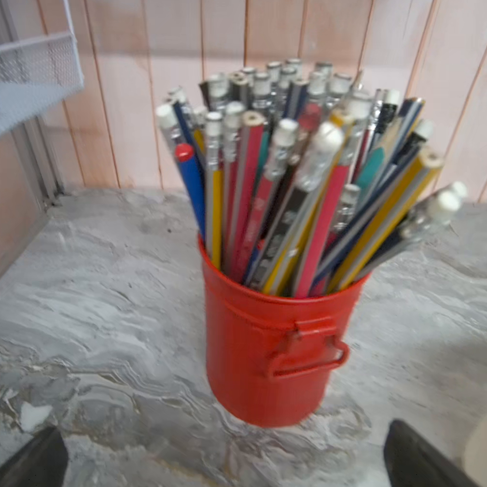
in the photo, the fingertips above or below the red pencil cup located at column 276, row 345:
below
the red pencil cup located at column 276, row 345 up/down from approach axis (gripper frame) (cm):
2.3 down
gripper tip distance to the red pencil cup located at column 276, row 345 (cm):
7.1
